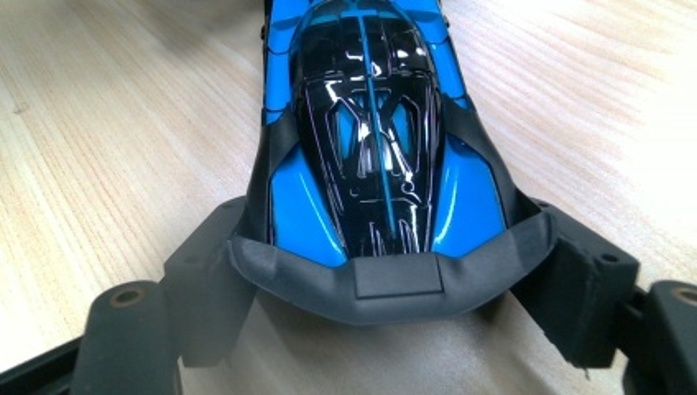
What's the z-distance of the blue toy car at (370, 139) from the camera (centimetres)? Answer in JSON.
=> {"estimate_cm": 7.8}
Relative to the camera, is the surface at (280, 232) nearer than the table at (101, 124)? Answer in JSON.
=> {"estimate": true}
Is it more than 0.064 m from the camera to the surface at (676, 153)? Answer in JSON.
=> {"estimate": true}
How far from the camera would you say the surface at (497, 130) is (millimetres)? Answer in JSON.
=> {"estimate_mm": 130}
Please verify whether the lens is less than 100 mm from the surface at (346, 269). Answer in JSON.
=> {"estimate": true}
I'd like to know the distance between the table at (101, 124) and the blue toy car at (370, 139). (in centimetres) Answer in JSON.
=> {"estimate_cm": 11.5}
